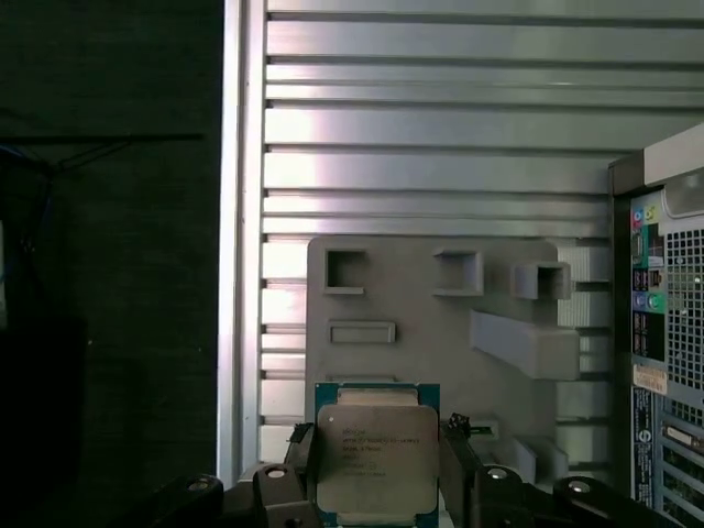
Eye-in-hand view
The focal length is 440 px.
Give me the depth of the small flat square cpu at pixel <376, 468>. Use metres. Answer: around 0.152 metres
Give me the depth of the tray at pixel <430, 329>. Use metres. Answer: around 0.375 metres
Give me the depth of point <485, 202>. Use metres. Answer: around 0.384 metres
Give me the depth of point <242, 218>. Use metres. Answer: around 0.385 metres
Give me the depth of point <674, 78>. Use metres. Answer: around 0.388 metres
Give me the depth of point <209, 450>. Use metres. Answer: around 1.204 metres
